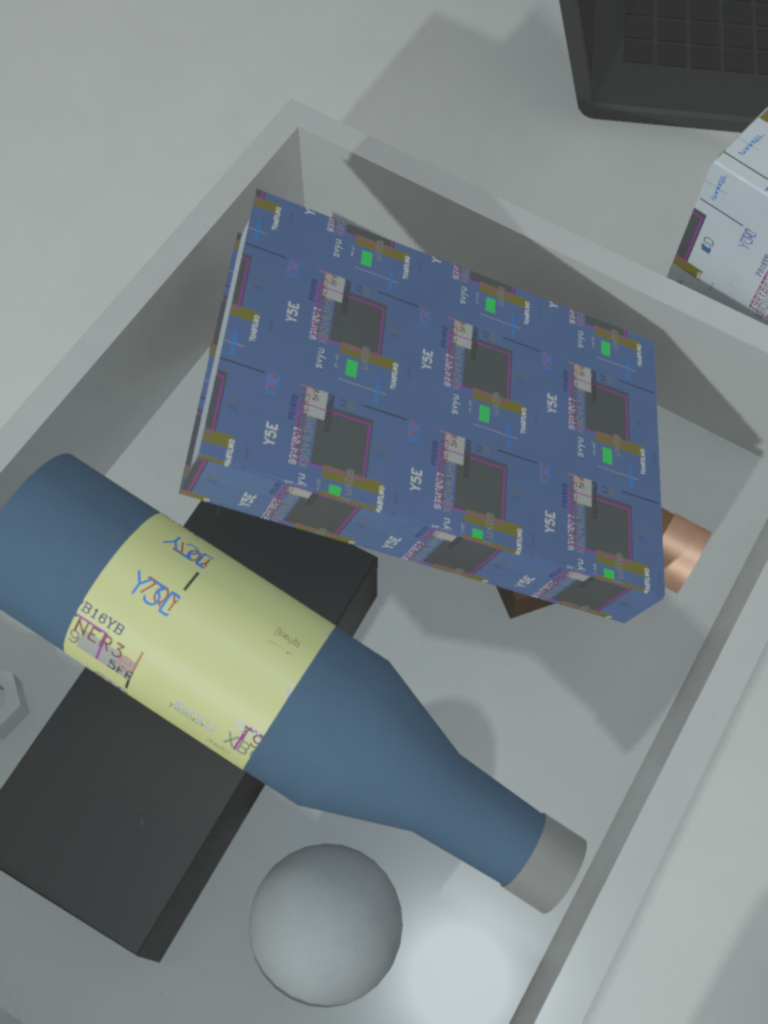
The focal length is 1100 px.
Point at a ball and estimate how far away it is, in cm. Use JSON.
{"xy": [325, 925], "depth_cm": 37.9}
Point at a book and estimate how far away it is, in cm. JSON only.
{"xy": [430, 416], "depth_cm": 40.7}
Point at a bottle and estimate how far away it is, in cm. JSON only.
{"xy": [258, 676], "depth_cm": 36.4}
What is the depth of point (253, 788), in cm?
43.5
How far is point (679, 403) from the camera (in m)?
0.524
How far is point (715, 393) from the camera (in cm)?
50.3
